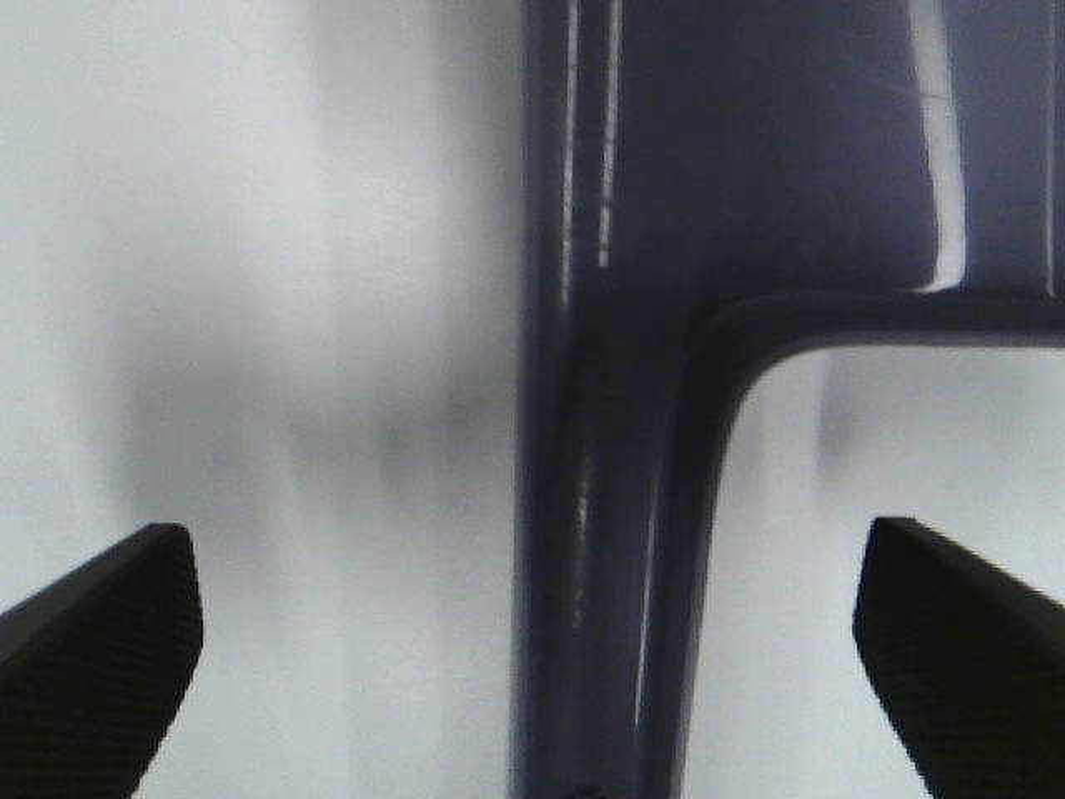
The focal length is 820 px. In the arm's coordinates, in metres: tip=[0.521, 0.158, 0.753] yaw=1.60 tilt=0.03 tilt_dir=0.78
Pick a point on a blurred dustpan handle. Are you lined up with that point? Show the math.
Blurred dustpan handle: pixel (603, 501)
Where the gripper would land: (522, 455)
Gap right in the image: about 0.016 m
Gap up in the image: about -0.008 m
Image right, in the arm's axes = (cos(yaw), sin(yaw)) = (cos(1.60), sin(1.60)) = (-0.029, 1.000)
Image up, in the arm's axes = (-sin(yaw), cos(yaw)) = (-1.000, -0.029)
Move = gap right * image right + gap up * image up = 0.016 * (-0.029, 1.000) + (-0.008) * (-1.000, -0.029) = (0.008, 0.016) m
New position = tip + move = (0.521, 0.158) + (0.008, 0.016) = (0.529, 0.174) m
Length of the move = sqrt(0.008^2 + 0.016^2) = 0.018 m
Lined up (within 0.02 m)? 0.018 < 0.02, so yes
